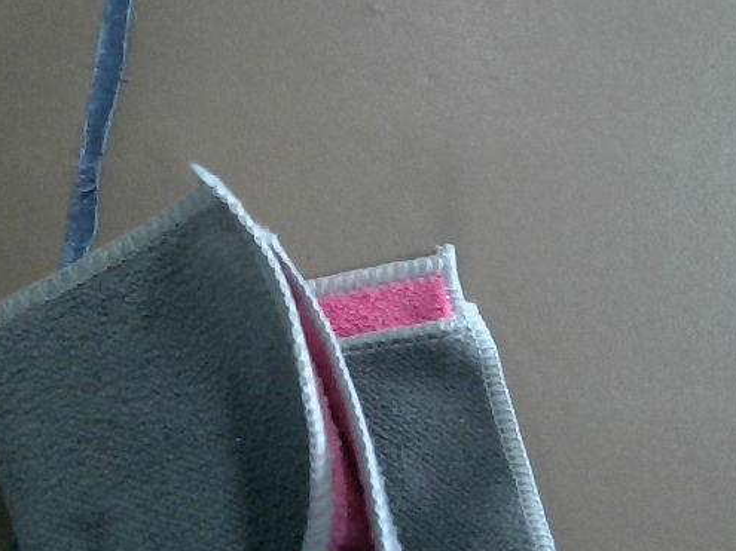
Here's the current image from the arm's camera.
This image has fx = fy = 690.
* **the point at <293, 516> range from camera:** 18 cm
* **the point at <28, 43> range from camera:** 21 cm
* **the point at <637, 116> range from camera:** 24 cm
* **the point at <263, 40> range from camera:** 22 cm
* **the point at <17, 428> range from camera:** 18 cm
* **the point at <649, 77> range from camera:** 24 cm
